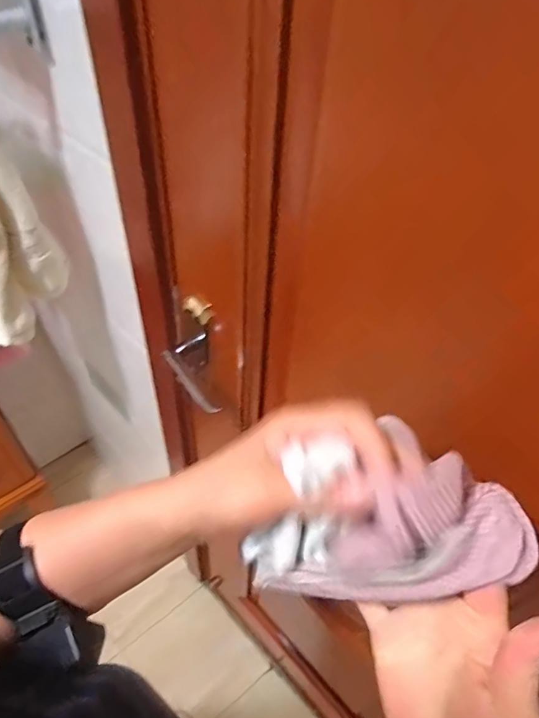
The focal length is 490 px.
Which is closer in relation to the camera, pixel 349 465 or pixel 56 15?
pixel 349 465

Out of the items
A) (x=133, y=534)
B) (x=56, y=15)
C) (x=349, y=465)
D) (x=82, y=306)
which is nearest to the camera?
(x=349, y=465)

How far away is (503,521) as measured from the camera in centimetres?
26.1

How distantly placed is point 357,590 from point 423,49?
34.9cm

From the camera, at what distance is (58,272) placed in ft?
2.428

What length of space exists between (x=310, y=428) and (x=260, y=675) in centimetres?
124.8

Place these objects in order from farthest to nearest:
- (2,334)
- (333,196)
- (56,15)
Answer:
(2,334)
(56,15)
(333,196)

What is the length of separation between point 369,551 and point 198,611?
1283 millimetres

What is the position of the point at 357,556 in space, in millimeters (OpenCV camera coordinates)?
(50, 112, 263)

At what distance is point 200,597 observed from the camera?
1.363m

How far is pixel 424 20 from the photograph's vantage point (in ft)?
1.175

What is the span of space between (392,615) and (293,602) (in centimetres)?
113.0

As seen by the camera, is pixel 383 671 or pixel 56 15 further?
pixel 56 15

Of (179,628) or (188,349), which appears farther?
(179,628)

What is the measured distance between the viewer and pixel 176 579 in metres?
1.399

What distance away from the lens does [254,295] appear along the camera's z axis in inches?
19.45

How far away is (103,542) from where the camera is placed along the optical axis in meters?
0.291

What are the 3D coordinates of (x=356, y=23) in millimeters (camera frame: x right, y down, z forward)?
(51, -199, 343)

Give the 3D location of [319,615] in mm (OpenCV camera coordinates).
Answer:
(141, 714, 1267)

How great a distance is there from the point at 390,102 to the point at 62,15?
0.413 metres

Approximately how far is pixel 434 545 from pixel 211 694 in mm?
1244

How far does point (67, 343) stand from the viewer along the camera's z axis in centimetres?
123.9

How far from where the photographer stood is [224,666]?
1223 mm
